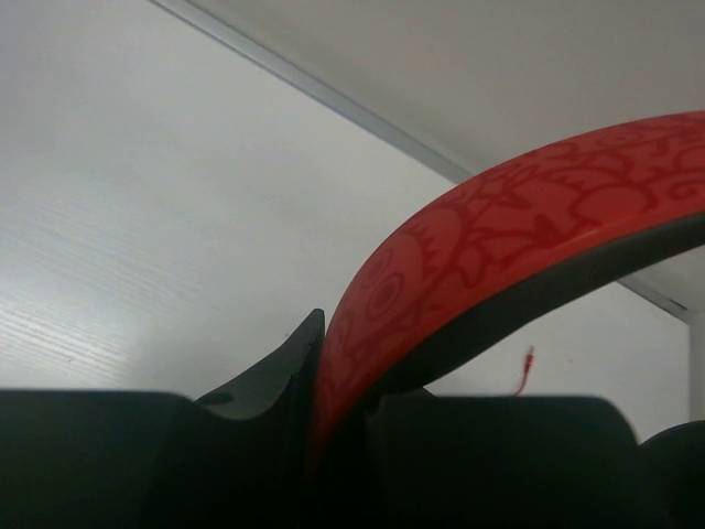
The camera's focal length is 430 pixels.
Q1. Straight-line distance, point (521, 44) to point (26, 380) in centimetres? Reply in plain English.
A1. They're about 51.7 centimeters apart.

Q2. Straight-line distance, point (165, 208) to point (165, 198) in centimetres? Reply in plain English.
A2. They're about 1.0 centimeters apart.

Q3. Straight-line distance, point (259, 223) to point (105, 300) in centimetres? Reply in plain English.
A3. They're about 15.9 centimeters apart.

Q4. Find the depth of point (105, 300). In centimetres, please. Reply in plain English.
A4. Maybe 37.4 centimeters.

